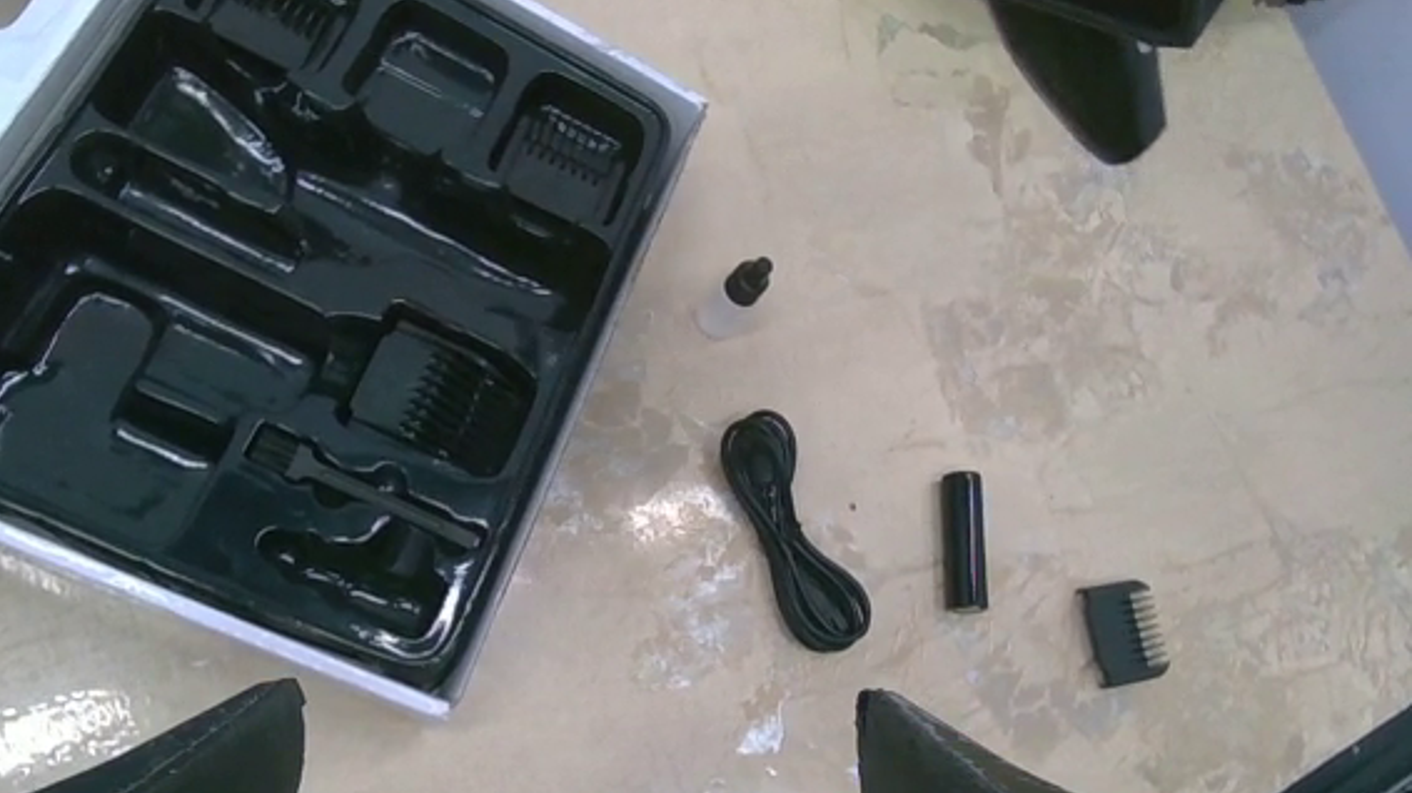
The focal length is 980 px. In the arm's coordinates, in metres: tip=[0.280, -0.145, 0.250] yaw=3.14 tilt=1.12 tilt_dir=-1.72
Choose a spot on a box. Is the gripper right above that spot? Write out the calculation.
Box: pixel (245, 263)
Going straight down, the gripper lands at: (425, 755)
Error right in the image ≈ -0.076 m
Error up in the image ≈ 0.170 m
Image right, in the arm's axes = (cos(yaw), sin(yaw)) = (cos(3.14), sin(3.14)) = (-1.000, 0.002)
Image up, in the arm's axes = (-sin(yaw), cos(yaw)) = (-0.002, -1.000)
Move = error right × image right + error up × image up = -0.076 × (-1.000, 0.002) + 0.170 × (-0.002, -1.000) = (0.076, -0.170) m
New position = tip + move = (0.280, -0.145) + (0.076, -0.170) = (0.356, -0.315) m
Length of the move = √(0.076² + (-0.170)²) = 0.186 m
Lined up (within 0.02 m)? 0.186 ≥ 0.02, so no
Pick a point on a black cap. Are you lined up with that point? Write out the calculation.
Black cap: pixel (749, 280)
Going straight down, the gripper lands at: (425, 755)
Error right in the image ≈ 0.121 m
Error up in the image ≈ 0.195 m
Image right, in the arm's axes = (cos(yaw), sin(yaw)) = (cos(3.14), sin(3.14)) = (-1.000, 0.002)
Image up, in the arm's axes = (-sin(yaw), cos(yaw)) = (-0.002, -1.000)
Move = error right × image right + error up × image up = 0.121 × (-1.000, 0.002) + 0.195 × (-0.002, -1.000) = (-0.121, -0.195) m
New position = tip + move = (0.280, -0.145) + (-0.121, -0.195) = (0.159, -0.340) m
Length of the move = √((-0.121)² + (-0.195)²) = 0.229 m
Lined up (within 0.02 m)? 0.229 ≥ 0.02, so no
